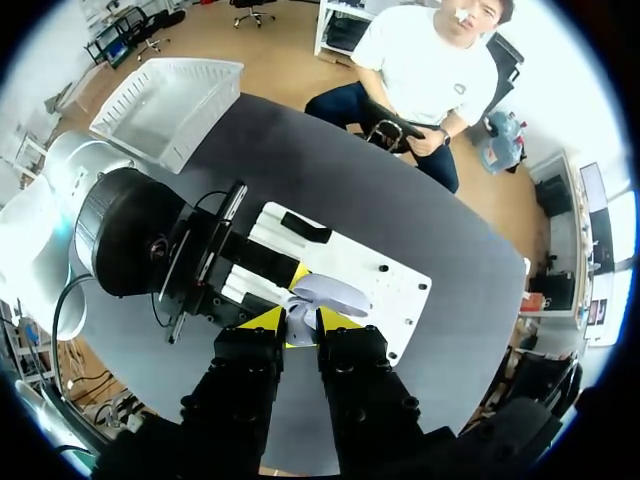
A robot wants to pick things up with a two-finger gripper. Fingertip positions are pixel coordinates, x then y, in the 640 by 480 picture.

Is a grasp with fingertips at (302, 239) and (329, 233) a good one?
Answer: No

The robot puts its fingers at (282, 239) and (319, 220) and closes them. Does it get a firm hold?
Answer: Yes

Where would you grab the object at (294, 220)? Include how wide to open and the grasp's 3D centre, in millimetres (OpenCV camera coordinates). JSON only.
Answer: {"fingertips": [[298, 244], [311, 218]], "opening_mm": 42, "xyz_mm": [-4, -3, 298]}

